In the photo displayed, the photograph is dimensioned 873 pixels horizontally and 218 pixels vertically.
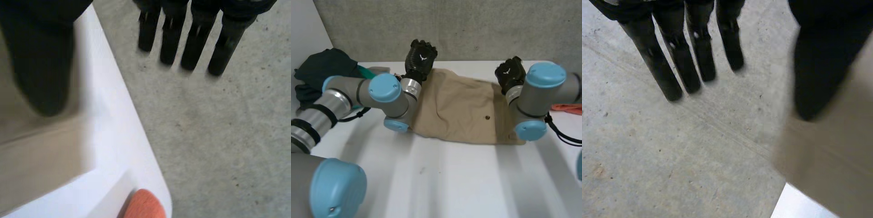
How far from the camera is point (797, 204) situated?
0.350 m

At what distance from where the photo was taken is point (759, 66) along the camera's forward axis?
1.796ft

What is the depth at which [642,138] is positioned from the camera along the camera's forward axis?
45.2 cm

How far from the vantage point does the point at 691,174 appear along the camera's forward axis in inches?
17.33

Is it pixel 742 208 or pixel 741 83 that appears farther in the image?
pixel 741 83

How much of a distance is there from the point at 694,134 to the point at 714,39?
305 millimetres

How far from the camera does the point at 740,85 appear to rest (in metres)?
0.522

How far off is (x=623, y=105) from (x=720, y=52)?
0.313m

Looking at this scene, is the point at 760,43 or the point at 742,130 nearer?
the point at 742,130

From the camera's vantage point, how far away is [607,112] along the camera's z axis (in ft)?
1.514

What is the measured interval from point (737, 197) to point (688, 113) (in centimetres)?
24.7

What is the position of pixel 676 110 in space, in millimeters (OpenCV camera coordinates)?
(-138, 0, 482)

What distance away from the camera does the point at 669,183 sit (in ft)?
1.408

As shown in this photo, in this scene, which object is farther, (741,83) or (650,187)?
(741,83)

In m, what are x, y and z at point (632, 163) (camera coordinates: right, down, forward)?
(-0.234, 0.130, 0.433)

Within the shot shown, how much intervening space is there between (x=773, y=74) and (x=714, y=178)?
345 mm

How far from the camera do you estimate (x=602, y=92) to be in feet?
1.558

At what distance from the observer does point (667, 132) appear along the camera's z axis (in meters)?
0.463

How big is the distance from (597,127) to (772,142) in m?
0.456

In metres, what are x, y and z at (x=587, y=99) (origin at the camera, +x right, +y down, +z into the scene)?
(-0.370, -0.029, 0.466)

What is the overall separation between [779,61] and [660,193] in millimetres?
500
